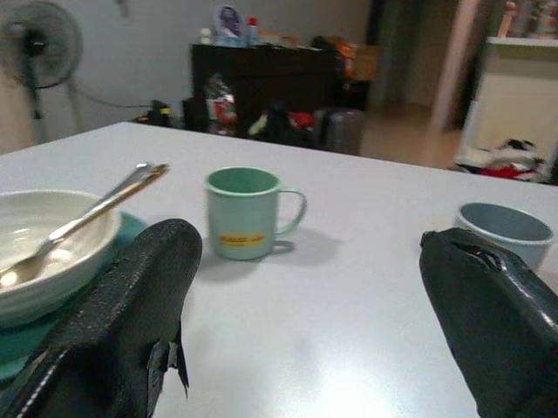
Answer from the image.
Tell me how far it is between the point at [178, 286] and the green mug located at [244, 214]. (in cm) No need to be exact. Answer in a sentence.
Going straight from the point at [178, 286] to the green mug located at [244, 214] covers 27 cm.
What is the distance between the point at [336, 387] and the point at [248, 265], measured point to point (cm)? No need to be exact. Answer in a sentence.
Going straight from the point at [336, 387] to the point at [248, 265] covers 16 cm.
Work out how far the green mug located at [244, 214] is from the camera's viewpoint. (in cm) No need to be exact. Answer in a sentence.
Relative to the camera, the green mug located at [244, 214] sits at a depth of 35 cm.
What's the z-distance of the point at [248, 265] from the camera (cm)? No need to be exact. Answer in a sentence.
The z-distance from the camera to the point at [248, 265] is 37 cm.
